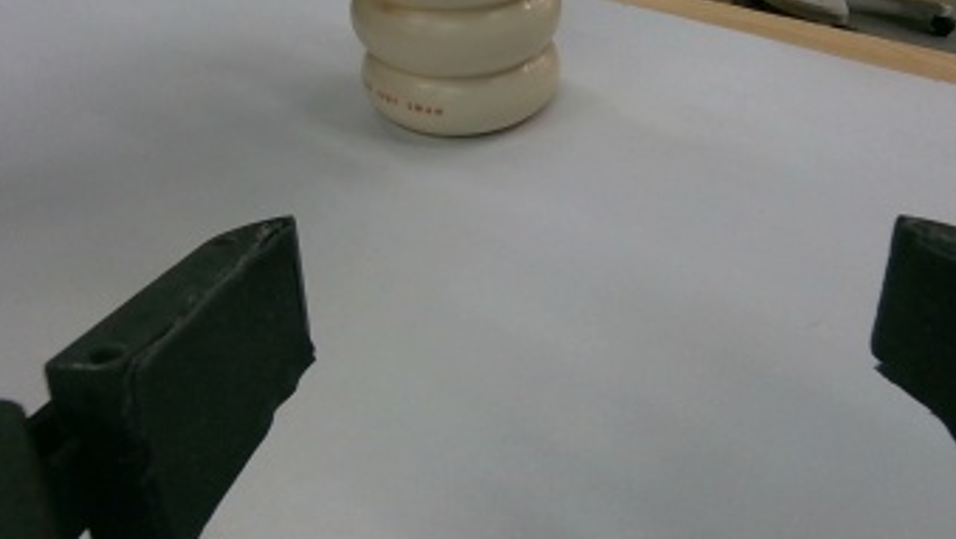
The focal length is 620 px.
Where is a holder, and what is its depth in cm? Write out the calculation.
Pixel: (452, 9)
Edge pixels: (351, 8), (559, 8)
Apparent size = 559 − 351 = 208 px
Physical size ≈ 9.6 cm
Depth = focal length × physical size ÷ apparent size = 620 × 9.6 ÷ 208 = 28.6 cm
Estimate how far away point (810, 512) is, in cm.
16.4
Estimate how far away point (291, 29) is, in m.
0.406
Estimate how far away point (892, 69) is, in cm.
39.3
